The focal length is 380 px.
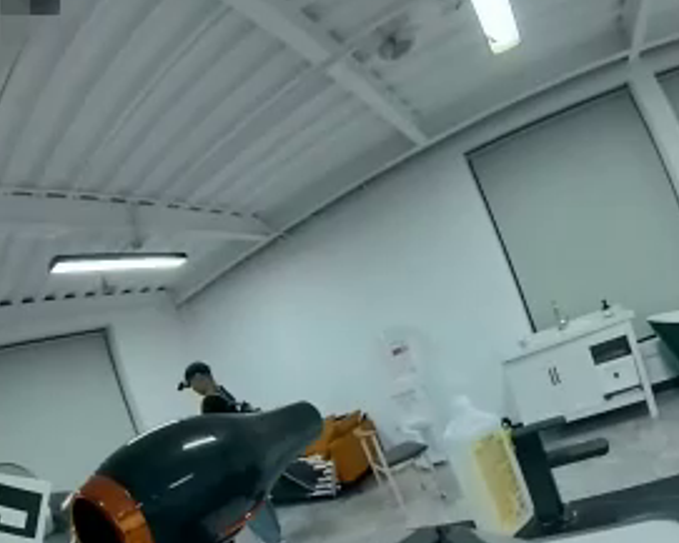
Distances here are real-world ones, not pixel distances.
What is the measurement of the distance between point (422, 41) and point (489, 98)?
89.7 centimetres

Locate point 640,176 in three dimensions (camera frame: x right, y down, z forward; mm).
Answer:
(2283, -873, 2432)

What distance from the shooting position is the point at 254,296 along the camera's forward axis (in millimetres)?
4322

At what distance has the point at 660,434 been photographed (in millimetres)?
1599

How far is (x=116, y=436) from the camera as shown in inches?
157.68

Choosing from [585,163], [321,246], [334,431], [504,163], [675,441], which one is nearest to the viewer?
[675,441]

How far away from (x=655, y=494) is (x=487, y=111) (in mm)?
3043

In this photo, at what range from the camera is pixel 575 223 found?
268.1 cm

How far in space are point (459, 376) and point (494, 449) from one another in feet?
8.893

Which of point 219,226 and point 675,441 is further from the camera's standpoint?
point 219,226

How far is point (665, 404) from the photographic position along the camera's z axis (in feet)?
6.281

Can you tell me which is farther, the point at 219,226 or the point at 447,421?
the point at 219,226

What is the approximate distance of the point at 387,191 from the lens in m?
3.535

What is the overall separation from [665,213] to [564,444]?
199.1 centimetres

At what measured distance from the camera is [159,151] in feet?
8.422

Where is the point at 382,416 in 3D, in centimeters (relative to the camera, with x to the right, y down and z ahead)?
(36.3, 136.5, 344.0)

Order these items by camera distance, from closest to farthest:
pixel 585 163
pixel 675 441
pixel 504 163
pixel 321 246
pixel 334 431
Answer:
1. pixel 675 441
2. pixel 585 163
3. pixel 504 163
4. pixel 334 431
5. pixel 321 246

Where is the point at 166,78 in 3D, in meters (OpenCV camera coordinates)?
(-0.940, -1.024, 2.013)

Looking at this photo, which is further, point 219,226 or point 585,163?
point 219,226

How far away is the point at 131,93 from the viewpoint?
2.018 m

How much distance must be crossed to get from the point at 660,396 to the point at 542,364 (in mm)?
1034

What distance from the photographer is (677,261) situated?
7.309 ft

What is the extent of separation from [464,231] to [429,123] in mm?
943
